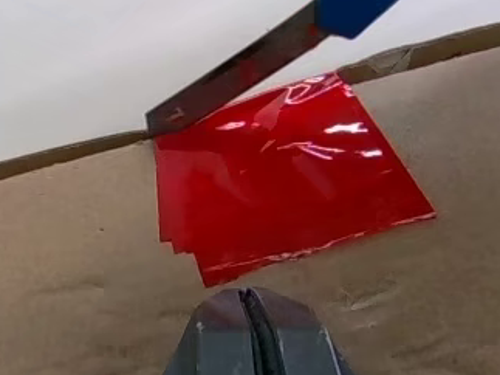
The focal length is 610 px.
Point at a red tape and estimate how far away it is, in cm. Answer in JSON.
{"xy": [287, 174], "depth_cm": 12.8}
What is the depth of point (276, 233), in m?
0.119
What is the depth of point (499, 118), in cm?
12.7
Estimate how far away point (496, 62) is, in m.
0.137
